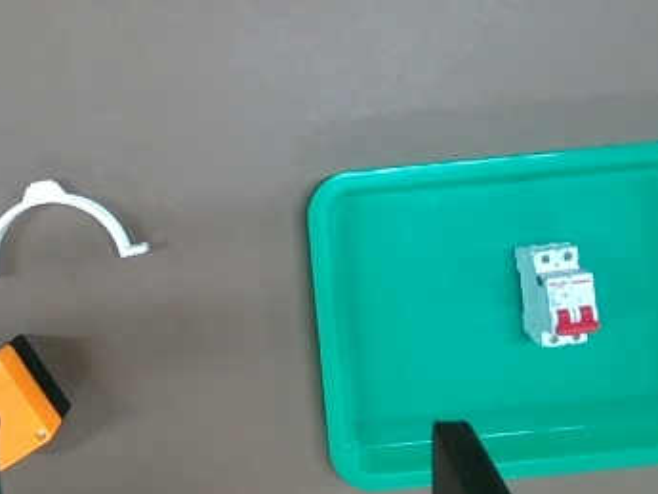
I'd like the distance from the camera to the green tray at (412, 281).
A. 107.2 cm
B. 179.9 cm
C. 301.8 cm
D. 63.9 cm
D. 63.9 cm
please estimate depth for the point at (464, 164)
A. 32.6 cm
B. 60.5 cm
B. 60.5 cm
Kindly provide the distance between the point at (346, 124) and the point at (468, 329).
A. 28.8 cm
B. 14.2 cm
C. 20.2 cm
C. 20.2 cm
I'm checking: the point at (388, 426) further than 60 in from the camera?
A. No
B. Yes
A. No
